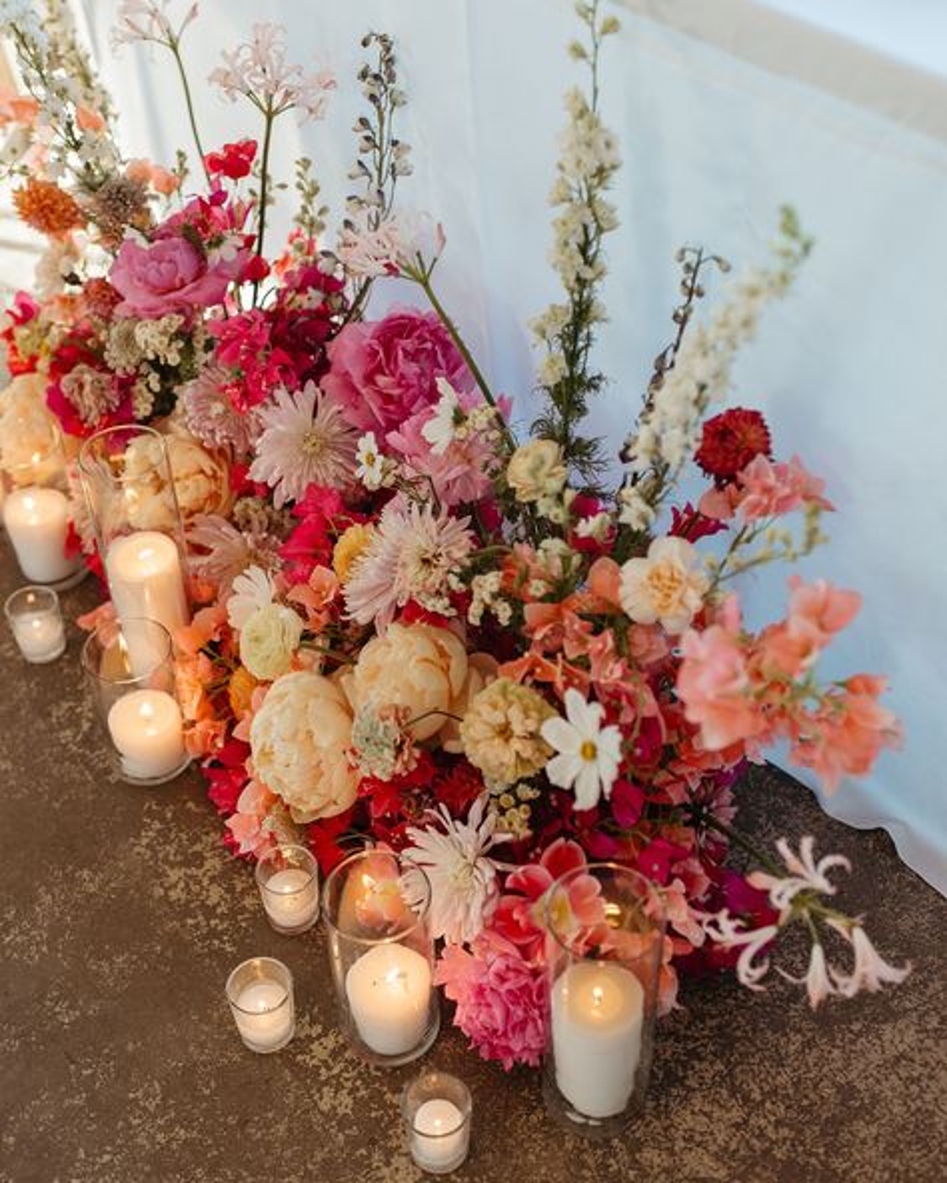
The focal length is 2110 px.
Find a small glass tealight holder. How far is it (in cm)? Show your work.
Pixel: (438, 1122)
Opposite edges: (434, 1070), (442, 1174)
Span in the image = √((442 − 434)² + (1174 − 1070)²) = 104 px
Real span ≈ 8.4 cm
Distance from the camera = focal length × real span / span in the image = 2110 × 8.4 / 104 = 170.4 cm
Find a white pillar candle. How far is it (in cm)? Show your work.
Pixel: (596, 1036)
Opposite edges: (596, 1116), (598, 962)
Span in the image = √((598 − 596)² + (1116 − 962)²) = 154 px
Real span ≈ 12.0 cm
Distance from the camera = focal length × real span / span in the image = 2110 × 12.0 / 154 = 164.4 cm
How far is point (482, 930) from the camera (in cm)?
171.8
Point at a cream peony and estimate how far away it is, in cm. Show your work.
Pixel: (304, 746)
Opposite edges: (292, 674), (316, 818)
Span in the image = √((316 − 292)² + (818 − 674)²) = 146 px
Real span ≈ 12.5 cm
Distance from the camera = focal length × real span / span in the image = 2110 × 12.5 / 146 = 180.7 cm
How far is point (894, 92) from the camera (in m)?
1.636
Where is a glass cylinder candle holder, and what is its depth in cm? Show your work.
Pixel: (602, 996)
Opposite edges: (594, 1138), (608, 864)
Span in the image = √((608 − 594)² + (1138 − 864)²) = 274 px
Real span ≈ 21.4 cm
Distance from the camera = focal length × real span / span in the image = 2110 × 21.4 / 274 = 164.8 cm
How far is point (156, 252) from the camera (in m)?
2.063
